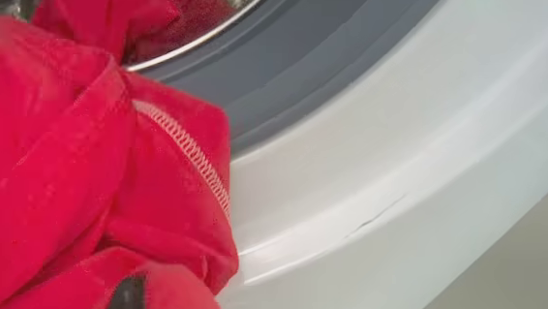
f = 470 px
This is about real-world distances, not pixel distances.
pixel 412,228 / pixel 169,71 distance - 15.4 centimetres
camera-to-pixel 319,150 distance - 24.6 centimetres
3D dist pixel 440,178 to pixel 319,150 - 6.2 centimetres
3D distance between pixel 77,14 and pixel 415,125 - 17.4 centimetres
depth to pixel 77,14 - 24.0 centimetres
pixel 440,178 z distance from camera - 25.9 centimetres
estimated depth of pixel 169,71 - 25.6 centimetres
depth to pixel 412,228 - 27.3 centimetres
